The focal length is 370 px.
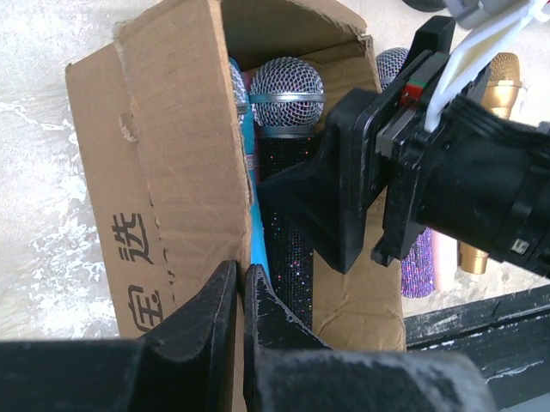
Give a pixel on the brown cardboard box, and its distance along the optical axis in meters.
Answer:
[169,146], 0.155 meters

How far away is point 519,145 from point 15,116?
0.986 ft

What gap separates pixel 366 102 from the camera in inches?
5.58

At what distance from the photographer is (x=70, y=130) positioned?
268 millimetres

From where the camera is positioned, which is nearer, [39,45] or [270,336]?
[270,336]

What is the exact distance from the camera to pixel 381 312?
0.260 m

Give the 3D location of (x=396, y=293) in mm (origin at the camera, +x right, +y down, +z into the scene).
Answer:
(82, 60, 253)

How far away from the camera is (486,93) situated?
14.72 inches

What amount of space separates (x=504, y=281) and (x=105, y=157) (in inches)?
19.10

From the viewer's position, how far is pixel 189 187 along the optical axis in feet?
0.501

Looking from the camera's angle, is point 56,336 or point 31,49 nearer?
point 31,49

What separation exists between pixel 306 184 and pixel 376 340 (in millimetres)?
135

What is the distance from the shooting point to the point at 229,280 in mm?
117

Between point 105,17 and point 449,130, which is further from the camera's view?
point 105,17

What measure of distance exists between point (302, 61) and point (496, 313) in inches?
16.55

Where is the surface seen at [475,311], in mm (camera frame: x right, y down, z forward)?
(245, 129, 458)

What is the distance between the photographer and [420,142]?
0.136m

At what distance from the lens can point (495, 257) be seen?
15.5cm
